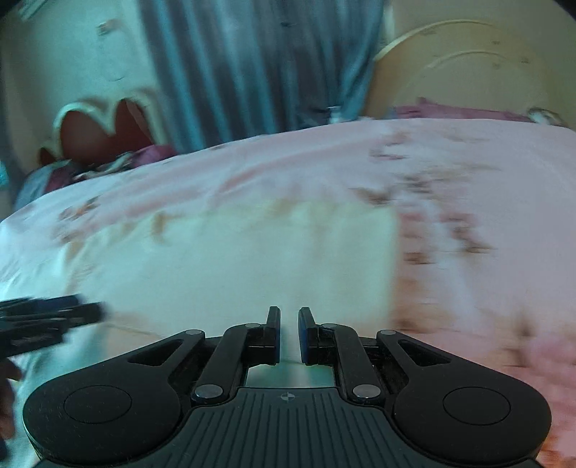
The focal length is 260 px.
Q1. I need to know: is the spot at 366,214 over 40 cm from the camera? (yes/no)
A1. no

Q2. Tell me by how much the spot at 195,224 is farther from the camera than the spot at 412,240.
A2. 7.6 cm

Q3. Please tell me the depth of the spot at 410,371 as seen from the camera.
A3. 6.2 cm

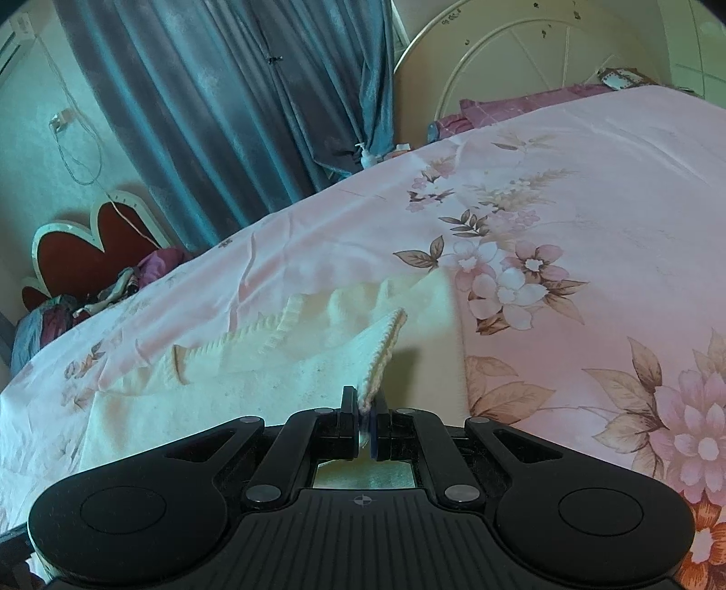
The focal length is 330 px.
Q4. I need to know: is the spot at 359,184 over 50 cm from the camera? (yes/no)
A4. no

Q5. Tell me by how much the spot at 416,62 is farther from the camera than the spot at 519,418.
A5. 98.0 cm

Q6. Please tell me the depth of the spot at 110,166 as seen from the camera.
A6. 124.4 cm

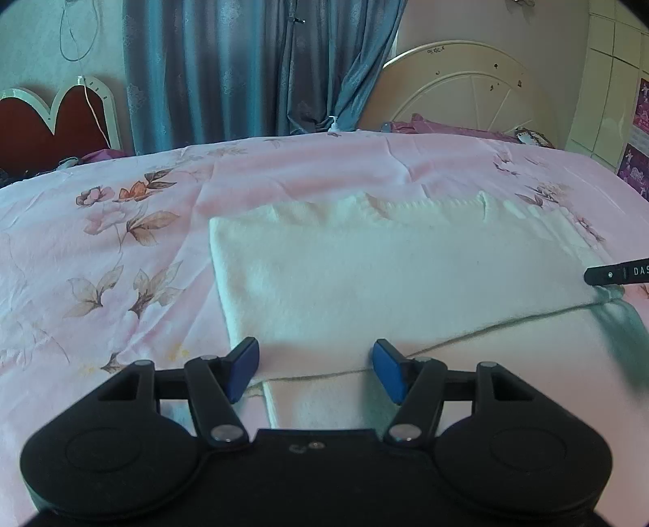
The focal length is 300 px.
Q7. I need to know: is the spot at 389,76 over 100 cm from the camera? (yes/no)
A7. yes

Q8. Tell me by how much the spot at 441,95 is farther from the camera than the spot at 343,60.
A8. 19.8 cm

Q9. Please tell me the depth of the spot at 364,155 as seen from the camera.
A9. 38.2 cm

